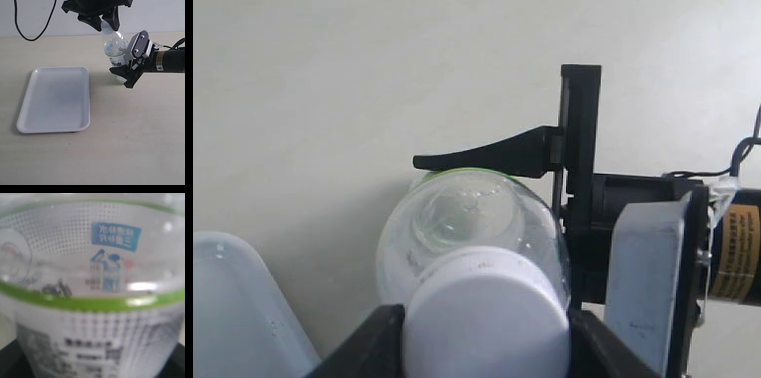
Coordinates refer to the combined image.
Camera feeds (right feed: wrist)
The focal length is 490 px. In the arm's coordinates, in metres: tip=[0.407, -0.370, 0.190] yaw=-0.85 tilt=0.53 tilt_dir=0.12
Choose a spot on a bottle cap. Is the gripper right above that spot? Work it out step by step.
Bottle cap: pixel (486, 340)
Spot straight below the gripper: (386, 286)
Error right in the image ≈ -0.007 m, ignoring height (the point only appears right of the landing spot because of the viewpoint)
Error up in the image ≈ 0.005 m, ignoring height (the point only appears below the landing spot because of the viewpoint)
Image right, in the arm's axes = (cos(yaw), sin(yaw)) = (cos(-0.85), sin(-0.85)) = (0.660, -0.751)
Image up, in the arm's axes = (-sin(yaw), cos(yaw)) = (0.751, 0.660)
Move = error right × image right + error up × image up = -0.007 × (0.660, -0.751) + 0.005 × (0.751, 0.660) = (-0.001, 0.009) m
New position = tip + move = (0.407, -0.370) + (-0.001, 0.009) = (0.406, -0.361) m
Length of the move = √((-0.001)² + 0.009²) = 0.009 m
Lined up (within 0.02 m)? 0.009 < 0.02, so yes
